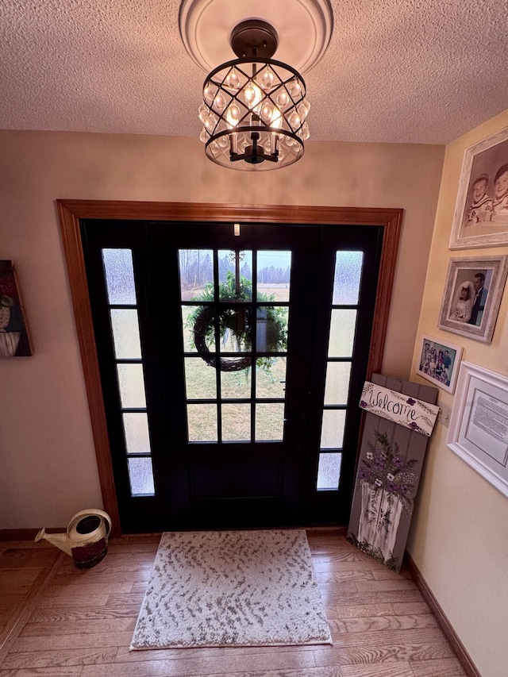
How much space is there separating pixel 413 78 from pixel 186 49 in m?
0.79

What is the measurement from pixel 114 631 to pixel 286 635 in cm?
88

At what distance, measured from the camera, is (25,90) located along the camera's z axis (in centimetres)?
105

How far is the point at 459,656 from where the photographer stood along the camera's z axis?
1.30m

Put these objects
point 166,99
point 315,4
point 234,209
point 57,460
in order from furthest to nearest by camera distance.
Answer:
point 57,460, point 234,209, point 166,99, point 315,4

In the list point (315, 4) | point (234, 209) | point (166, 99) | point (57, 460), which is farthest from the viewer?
point (57, 460)

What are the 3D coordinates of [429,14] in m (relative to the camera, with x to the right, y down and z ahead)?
(0.47, -0.86, 0.72)

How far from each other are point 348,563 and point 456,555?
0.65m

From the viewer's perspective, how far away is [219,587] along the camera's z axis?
1.58 m

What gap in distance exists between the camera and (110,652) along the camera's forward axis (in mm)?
1305

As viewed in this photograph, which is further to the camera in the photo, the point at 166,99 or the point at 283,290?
the point at 283,290

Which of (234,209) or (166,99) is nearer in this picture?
(166,99)

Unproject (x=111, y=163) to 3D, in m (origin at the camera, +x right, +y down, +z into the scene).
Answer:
(-0.72, -0.89, 1.38)

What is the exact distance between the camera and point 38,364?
62.1 inches

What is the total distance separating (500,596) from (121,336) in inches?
85.6

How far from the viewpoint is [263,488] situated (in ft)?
6.20

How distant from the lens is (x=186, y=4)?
610mm

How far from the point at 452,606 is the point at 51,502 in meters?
2.41

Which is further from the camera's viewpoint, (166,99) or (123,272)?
(123,272)

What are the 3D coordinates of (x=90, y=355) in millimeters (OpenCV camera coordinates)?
(-949, 102, 1576)

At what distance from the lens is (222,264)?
1.52 metres

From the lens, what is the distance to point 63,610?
1474 millimetres

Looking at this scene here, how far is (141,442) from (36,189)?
5.06 feet
